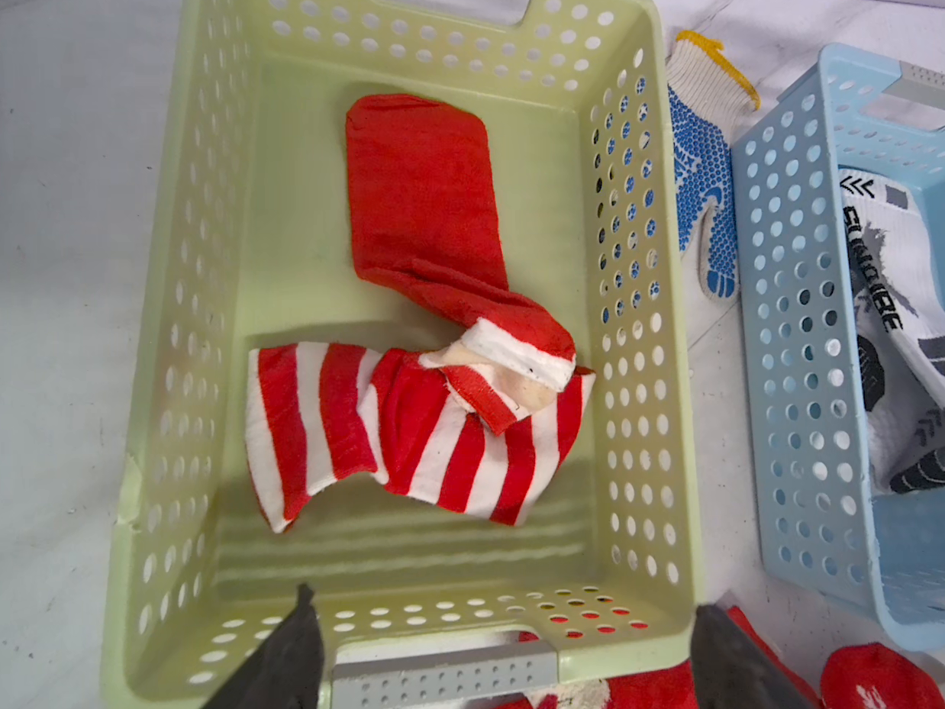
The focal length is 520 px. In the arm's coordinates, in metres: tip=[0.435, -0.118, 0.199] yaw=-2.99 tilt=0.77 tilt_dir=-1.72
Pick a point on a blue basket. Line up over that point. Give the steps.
Blue basket: pixel (785, 368)
Where the gripper would land: (417, 544)
Error right in the picture ~ 0.204 m
Error up in the picture ~ 0.087 m
Picture right, in the arm's axes = (cos(yaw), sin(yaw)) = (cos(-2.99), sin(-2.99)) = (-0.989, -0.151)
Picture up, in the arm's axes = (-sin(yaw), cos(yaw)) = (0.151, -0.989)
Move = error right * picture right + error up * picture up = 0.204 * (-0.989, -0.151) + 0.087 * (0.151, -0.989) = (-0.189, -0.117) m
New position = tip + move = (0.435, -0.118) + (-0.189, -0.117) = (0.246, -0.235) m
Length of the move = sqrt((-0.189)**2 + (-0.117)**2) = 0.222 m
Lined up before moving (within 0.02 m)? 0.222 >= 0.02, so no
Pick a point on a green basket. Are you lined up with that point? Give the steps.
Green basket: pixel (190, 289)
Where the gripper would land: (417, 544)
Error right in the picture ~ -0.097 m
Error up in the picture ~ 0.095 m
Picture right, in the arm's axes = (cos(yaw), sin(yaw)) = (cos(-2.99), sin(-2.99)) = (-0.989, -0.151)
Picture up, in the arm's axes = (-sin(yaw), cos(yaw)) = (0.151, -0.989)
Move = error right * picture right + error up * picture up = -0.097 * (-0.989, -0.151) + 0.095 * (0.151, -0.989) = (0.110, -0.079) m
New position = tip + move = (0.435, -0.118) + (0.110, -0.079) = (0.545, -0.197) m
Length of the move = sqrt(0.110**2 + (-0.079)**2) = 0.135 m
Lined up (within 0.02 m)? 0.135 >= 0.02, so no
